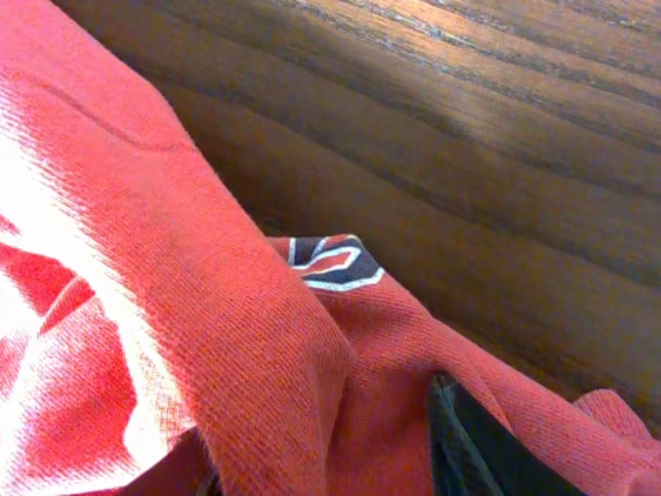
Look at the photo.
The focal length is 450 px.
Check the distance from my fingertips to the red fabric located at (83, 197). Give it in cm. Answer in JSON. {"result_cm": 6.6}
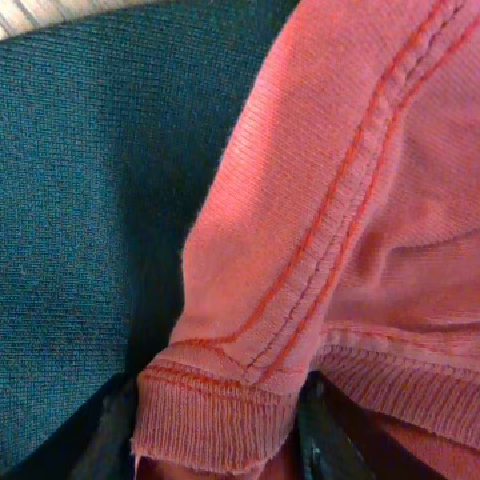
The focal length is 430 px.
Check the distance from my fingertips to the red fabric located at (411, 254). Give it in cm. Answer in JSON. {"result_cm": 5.1}
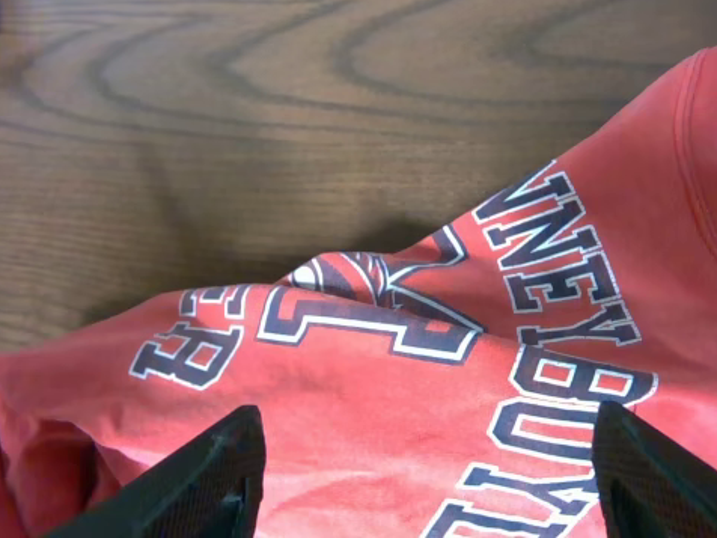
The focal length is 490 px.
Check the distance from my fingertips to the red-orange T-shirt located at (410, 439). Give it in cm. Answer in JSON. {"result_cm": 10.3}
